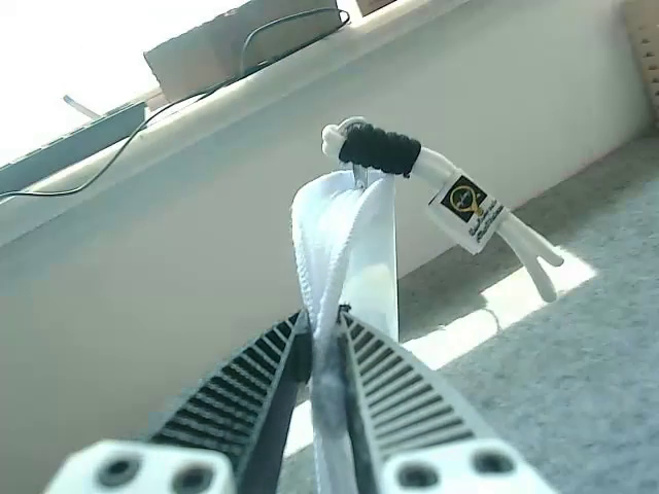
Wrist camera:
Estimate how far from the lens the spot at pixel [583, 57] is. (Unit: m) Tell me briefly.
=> The distance from the camera to the spot at pixel [583, 57] is 0.531 m.
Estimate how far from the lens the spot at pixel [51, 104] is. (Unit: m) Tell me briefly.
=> The distance from the camera to the spot at pixel [51, 104] is 0.752 m.
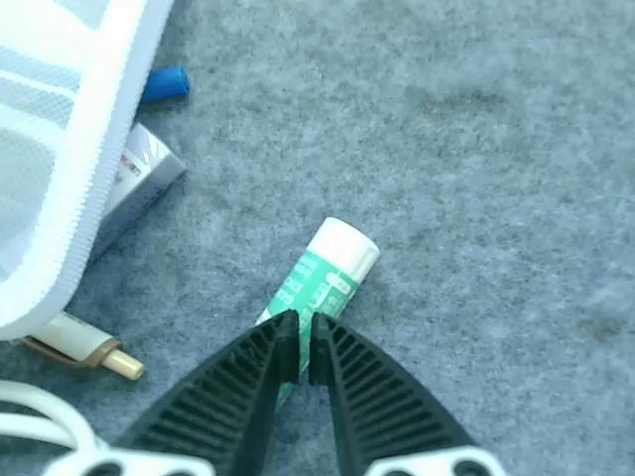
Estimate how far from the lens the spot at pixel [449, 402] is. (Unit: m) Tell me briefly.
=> The distance from the camera to the spot at pixel [449, 402] is 0.137 m.
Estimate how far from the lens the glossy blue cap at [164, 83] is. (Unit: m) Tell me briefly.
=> The distance from the camera to the glossy blue cap at [164, 83] is 0.152 m.
